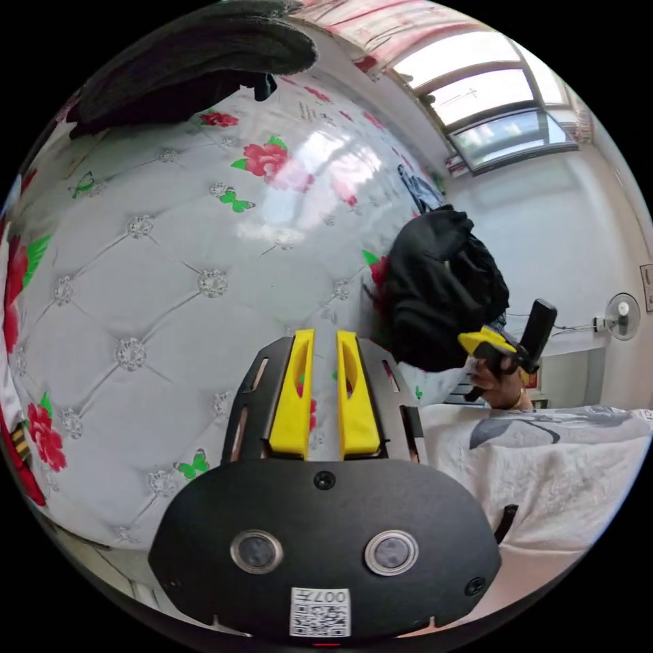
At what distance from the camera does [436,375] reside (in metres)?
0.526

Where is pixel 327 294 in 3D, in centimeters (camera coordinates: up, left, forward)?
(6.3, 0.3, 30.3)

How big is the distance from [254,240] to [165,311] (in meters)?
0.148

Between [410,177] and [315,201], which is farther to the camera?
[410,177]

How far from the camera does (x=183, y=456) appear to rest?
0.469ft

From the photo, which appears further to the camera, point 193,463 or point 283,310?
point 283,310

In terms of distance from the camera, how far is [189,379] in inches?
6.55

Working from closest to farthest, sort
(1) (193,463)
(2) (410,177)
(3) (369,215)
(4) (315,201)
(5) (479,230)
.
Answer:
1. (1) (193,463)
2. (4) (315,201)
3. (3) (369,215)
4. (2) (410,177)
5. (5) (479,230)

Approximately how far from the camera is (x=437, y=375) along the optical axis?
529 mm

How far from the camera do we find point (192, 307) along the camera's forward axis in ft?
0.583

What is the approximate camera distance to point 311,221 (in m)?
0.307

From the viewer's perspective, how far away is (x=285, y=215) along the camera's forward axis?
0.894ft

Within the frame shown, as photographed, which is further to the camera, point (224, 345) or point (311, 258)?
point (311, 258)

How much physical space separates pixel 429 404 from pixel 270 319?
1.623 ft

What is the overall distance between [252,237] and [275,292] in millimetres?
88

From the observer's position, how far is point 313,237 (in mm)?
303

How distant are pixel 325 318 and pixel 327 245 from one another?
0.138m

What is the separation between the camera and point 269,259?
0.247 metres

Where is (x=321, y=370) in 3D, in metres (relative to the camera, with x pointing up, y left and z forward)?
(-0.054, 0.011, 0.275)

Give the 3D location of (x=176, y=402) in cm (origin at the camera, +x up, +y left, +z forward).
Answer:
(-7.2, 16.0, 15.3)

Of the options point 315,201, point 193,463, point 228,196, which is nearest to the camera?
point 193,463

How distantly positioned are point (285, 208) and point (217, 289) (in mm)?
184

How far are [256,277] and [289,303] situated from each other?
0.185 feet
